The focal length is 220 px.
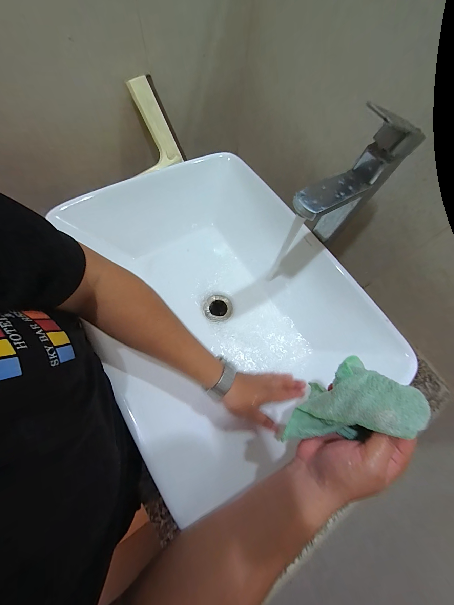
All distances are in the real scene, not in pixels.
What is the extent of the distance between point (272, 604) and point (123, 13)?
91.2 centimetres

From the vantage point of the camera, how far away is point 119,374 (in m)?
0.315

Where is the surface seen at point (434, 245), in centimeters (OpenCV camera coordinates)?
(34.5, -9.5, 37.2)

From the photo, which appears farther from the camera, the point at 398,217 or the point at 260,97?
the point at 260,97

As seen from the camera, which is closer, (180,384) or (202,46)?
(180,384)

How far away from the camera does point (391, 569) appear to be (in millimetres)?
265

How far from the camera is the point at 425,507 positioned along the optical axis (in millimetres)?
301

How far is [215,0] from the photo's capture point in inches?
15.63

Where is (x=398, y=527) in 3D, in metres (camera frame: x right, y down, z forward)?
(0.231, 0.303, 0.301)

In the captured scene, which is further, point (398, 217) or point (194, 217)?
point (194, 217)

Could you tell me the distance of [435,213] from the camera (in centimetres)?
35.4

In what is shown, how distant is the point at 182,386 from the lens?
1.254 feet

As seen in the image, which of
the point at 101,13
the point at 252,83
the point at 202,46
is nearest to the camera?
the point at 101,13

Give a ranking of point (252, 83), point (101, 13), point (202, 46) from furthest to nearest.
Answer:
point (252, 83) > point (202, 46) > point (101, 13)

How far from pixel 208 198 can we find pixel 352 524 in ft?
2.109

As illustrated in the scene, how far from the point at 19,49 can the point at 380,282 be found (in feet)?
2.419

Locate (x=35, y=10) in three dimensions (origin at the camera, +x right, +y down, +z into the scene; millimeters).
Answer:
(-261, -398, 305)

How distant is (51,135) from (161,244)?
0.911 feet

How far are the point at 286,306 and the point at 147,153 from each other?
0.476 m

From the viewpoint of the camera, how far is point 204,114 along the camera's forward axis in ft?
1.799

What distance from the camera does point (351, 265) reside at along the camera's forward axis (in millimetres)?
522

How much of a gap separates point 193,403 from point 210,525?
0.522 feet

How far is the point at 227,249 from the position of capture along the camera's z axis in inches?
19.97
